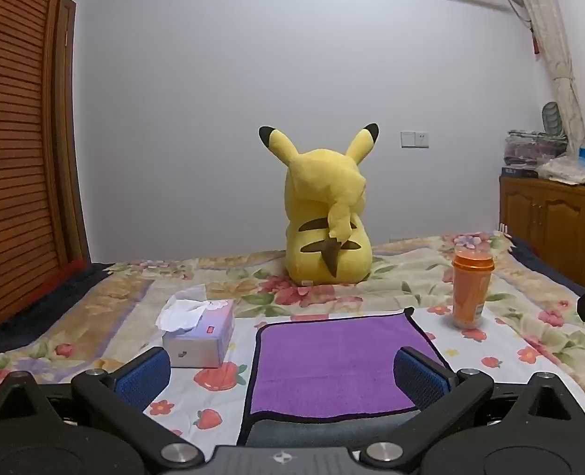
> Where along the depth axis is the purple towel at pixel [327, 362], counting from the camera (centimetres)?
approximately 49.5 centimetres
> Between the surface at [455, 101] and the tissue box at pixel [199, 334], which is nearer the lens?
the tissue box at pixel [199, 334]
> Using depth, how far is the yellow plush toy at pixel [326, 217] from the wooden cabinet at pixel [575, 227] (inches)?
approximately 50.0 inches
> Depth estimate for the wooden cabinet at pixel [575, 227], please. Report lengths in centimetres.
approximately 121.3 centimetres
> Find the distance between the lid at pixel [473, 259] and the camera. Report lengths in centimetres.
approximately 54.8 centimetres
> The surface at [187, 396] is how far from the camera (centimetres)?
approximately 42.2 centimetres
